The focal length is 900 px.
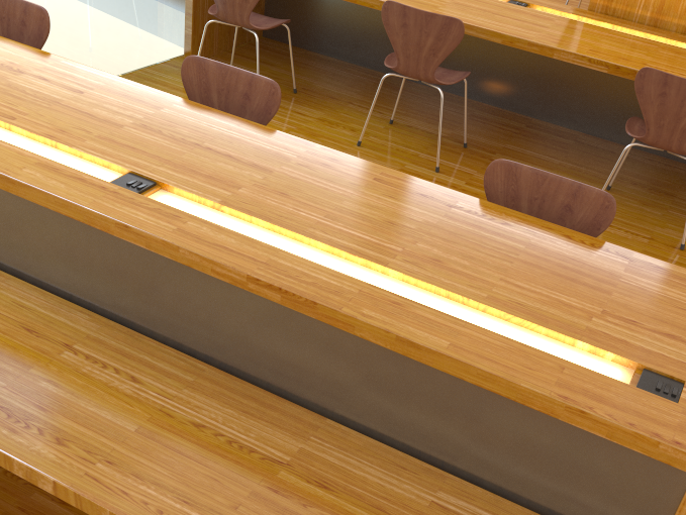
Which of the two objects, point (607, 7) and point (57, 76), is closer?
point (57, 76)

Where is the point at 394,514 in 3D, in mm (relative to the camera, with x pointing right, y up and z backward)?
(112, -558, -1917)

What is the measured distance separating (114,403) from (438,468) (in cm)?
78

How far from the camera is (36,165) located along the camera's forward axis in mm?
2421

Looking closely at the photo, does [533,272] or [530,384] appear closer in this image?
[530,384]

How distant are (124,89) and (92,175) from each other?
58 cm

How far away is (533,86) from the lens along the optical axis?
15.8ft

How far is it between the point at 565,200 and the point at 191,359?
1147 mm

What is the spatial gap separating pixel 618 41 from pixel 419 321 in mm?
2659

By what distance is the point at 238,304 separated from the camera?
2164 mm

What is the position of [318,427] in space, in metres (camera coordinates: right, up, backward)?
(-0.06, -0.41, -2.13)

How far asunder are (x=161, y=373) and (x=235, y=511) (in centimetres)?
49

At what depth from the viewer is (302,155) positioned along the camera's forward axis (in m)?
2.69

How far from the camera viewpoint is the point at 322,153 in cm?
271

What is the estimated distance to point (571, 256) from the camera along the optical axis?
235 centimetres

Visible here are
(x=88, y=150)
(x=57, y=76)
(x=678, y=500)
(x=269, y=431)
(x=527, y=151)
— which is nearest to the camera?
(x=678, y=500)

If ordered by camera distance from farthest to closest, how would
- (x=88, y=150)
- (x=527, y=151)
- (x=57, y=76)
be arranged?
1. (x=527, y=151)
2. (x=57, y=76)
3. (x=88, y=150)

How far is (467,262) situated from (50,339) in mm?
1082

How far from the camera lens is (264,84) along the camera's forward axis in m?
2.94

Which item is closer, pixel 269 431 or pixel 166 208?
pixel 269 431

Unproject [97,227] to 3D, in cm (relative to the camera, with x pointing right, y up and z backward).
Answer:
(-62, 7, -227)

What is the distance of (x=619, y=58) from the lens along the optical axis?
3938 mm

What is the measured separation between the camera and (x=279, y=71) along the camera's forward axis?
5.02 m
